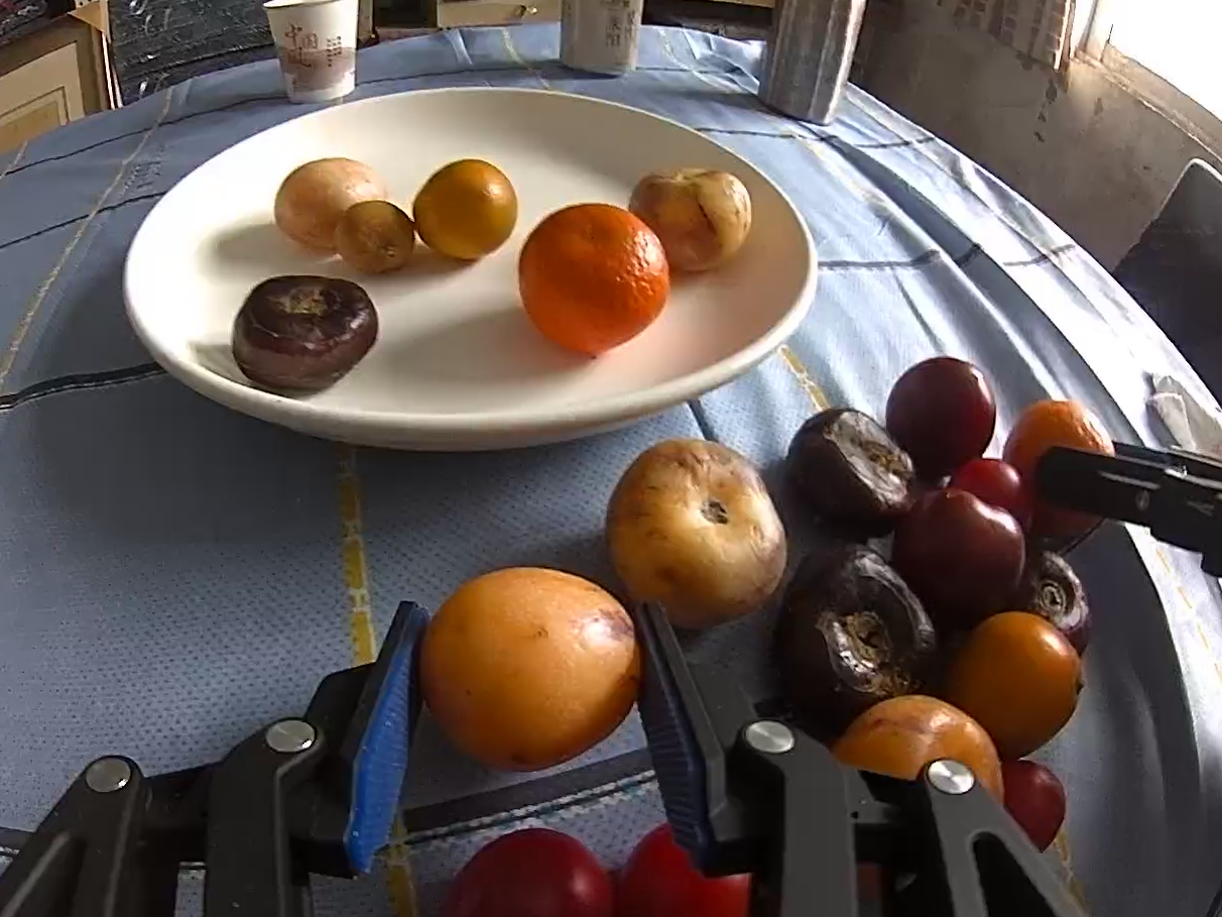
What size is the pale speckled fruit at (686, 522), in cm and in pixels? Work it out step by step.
True span ≈ 4.3 cm
Endpoints: (651, 446), (732, 620)
Span in pixels = √((732 − 651)² + (620 − 446)²) = 192 px
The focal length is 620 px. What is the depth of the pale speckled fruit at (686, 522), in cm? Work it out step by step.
Distance = focal length × true span ÷ span in pixels = 620 × 4.3 ÷ 192 = 13.9 cm
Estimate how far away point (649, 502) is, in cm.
13.2
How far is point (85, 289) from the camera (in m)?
0.228
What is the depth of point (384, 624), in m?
0.142
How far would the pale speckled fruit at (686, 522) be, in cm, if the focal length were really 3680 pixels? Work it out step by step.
Distance = focal length × true span ÷ span in pixels = 3680 × 4.3 ÷ 192 = 82.4 cm
